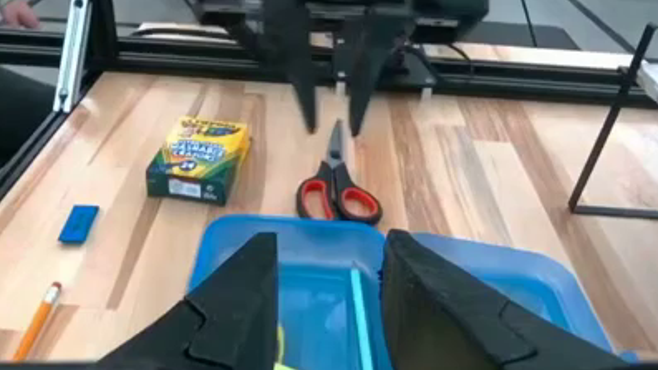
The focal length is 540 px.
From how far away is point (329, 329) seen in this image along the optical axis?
38.4 centimetres

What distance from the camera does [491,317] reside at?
0.233 feet

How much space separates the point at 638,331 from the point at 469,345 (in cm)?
41.4

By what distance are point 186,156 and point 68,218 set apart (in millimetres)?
115

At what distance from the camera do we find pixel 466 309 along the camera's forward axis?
0.073 metres

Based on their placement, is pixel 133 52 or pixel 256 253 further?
pixel 133 52

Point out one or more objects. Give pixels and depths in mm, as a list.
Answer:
- scissors (333, 191): 504 mm

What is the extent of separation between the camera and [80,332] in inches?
14.09

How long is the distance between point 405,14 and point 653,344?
295 millimetres

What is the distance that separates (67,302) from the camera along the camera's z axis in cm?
37.7

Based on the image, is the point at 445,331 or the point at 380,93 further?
the point at 380,93

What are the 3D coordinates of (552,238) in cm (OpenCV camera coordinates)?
(19.5, 4.6, 49.0)

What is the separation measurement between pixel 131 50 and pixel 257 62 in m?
0.175

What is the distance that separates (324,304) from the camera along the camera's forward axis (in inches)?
15.80

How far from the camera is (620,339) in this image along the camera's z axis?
40.7 centimetres

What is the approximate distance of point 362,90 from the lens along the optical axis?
342 mm

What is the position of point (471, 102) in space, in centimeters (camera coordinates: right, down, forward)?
(17.7, -10.5, 68.3)

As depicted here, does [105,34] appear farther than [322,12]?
Yes
